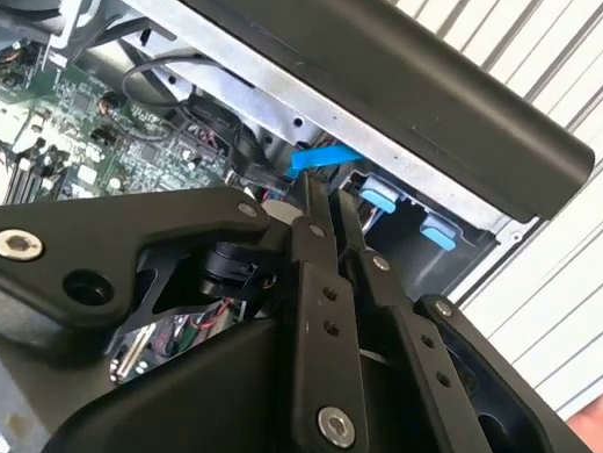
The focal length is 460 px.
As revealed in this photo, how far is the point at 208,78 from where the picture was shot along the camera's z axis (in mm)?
240

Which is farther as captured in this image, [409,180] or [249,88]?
[249,88]

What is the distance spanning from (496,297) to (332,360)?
0.357 metres

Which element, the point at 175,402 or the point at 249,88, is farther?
the point at 249,88

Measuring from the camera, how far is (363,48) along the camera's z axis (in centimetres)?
16.0

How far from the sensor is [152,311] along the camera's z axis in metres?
0.099

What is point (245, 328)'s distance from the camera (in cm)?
8.7

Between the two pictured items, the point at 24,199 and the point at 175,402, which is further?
the point at 24,199

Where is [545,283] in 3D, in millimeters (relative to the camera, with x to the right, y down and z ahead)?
(204, 48, 380)

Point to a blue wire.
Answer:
[325,158]

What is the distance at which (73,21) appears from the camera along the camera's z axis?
0.571ft

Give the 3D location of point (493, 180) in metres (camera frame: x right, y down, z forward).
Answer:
(0.074, -0.018, 0.176)

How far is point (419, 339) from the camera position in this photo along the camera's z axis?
0.094 metres

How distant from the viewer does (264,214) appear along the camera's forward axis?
0.393 ft

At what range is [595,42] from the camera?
0.292 m

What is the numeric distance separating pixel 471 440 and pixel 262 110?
0.203 metres

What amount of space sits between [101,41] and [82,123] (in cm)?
14.7

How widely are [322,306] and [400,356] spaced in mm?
18
